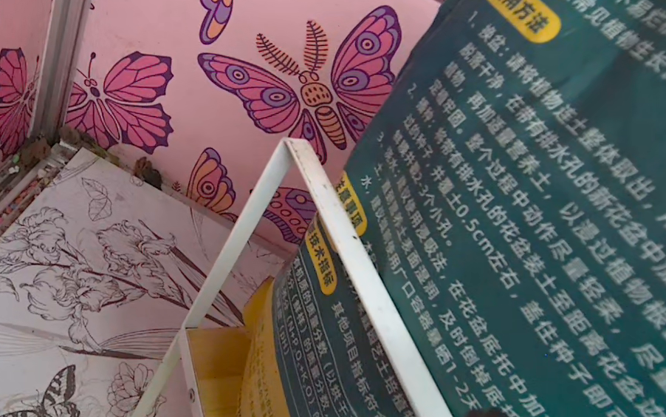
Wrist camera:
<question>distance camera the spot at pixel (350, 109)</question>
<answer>57.2 centimeters</answer>
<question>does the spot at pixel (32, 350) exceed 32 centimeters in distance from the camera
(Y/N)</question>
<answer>Y</answer>
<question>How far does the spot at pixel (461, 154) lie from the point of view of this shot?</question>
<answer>16.7 centimeters</answer>
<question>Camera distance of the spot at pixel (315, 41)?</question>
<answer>52.5 centimeters</answer>
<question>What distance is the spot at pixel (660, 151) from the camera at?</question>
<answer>13.6 centimeters</answer>
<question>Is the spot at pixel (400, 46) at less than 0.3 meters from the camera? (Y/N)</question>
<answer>N</answer>
